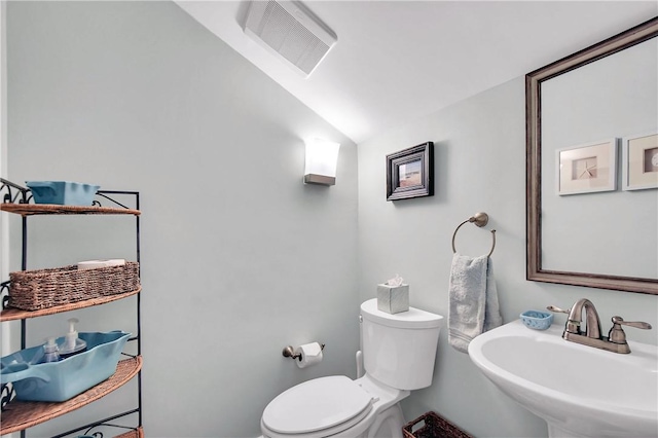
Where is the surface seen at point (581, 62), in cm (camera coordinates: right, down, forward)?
(85, -53, 96)

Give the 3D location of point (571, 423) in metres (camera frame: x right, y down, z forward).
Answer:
(0.57, 0.48, 0.67)

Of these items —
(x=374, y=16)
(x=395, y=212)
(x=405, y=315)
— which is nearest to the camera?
(x=374, y=16)

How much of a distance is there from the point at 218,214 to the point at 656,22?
173 centimetres

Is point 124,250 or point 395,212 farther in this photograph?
point 395,212

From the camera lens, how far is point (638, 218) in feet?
2.80

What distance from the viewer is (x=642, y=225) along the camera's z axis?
85 centimetres

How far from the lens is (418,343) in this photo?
1.34 meters

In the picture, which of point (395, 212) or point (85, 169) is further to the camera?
point (395, 212)

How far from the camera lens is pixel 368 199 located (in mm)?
1907

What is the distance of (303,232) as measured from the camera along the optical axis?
69.3 inches

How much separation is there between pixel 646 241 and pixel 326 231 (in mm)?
1388

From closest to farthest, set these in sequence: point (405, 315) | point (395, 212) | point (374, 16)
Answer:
point (374, 16) < point (405, 315) < point (395, 212)

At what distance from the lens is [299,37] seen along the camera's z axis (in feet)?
4.32

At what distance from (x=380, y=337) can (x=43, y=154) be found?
1.64 meters

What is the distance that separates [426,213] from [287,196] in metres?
0.79

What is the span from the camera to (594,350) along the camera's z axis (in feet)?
2.77

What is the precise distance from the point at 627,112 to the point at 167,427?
2.16 meters

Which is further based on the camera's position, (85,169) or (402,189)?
(402,189)

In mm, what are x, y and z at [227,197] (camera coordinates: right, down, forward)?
(-538, -112, 1518)

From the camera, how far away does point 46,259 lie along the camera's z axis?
1.12m

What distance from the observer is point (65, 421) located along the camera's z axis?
113 centimetres

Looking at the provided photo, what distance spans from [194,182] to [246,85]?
613mm
